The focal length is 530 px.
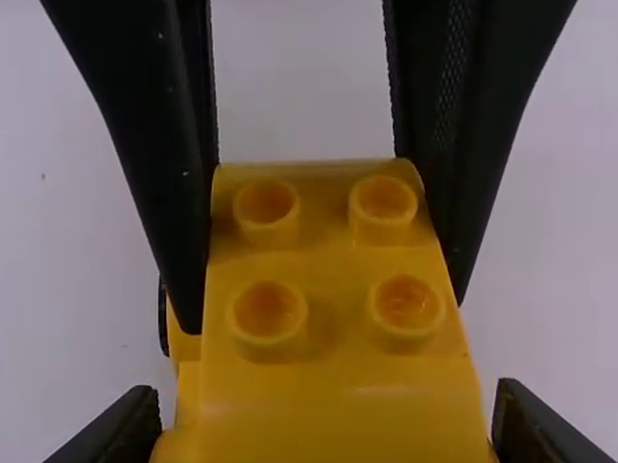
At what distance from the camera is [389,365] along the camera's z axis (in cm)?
6.4

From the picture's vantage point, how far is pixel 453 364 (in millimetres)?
64

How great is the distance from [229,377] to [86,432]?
1.10 inches

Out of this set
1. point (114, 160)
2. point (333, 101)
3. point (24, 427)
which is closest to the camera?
point (24, 427)

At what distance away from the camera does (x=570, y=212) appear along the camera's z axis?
0.168m

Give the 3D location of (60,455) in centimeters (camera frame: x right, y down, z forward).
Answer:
(-3.2, 2.9, 6.9)

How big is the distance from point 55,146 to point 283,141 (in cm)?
7.0

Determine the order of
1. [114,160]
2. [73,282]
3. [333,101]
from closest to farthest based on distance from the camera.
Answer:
[73,282], [114,160], [333,101]

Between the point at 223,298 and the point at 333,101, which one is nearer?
the point at 223,298

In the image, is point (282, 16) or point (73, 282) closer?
point (73, 282)

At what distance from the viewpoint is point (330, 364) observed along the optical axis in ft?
0.209

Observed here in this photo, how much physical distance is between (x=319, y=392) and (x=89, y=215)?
0.353 feet

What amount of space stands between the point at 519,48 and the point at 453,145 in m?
0.014

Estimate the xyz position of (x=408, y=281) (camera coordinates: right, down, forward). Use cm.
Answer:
(1.3, 0.6, 6.9)

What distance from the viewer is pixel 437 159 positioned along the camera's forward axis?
7.3 cm

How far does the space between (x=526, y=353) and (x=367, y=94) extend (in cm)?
10.7

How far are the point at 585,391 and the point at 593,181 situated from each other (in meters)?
0.080

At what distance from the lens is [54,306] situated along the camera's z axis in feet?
0.423

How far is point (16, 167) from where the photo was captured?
154 millimetres

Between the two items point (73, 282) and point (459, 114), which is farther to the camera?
point (73, 282)

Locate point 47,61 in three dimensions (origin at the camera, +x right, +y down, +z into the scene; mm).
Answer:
(-92, -60, 185)

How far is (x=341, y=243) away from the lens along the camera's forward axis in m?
0.074

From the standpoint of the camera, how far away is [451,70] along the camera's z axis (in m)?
0.066
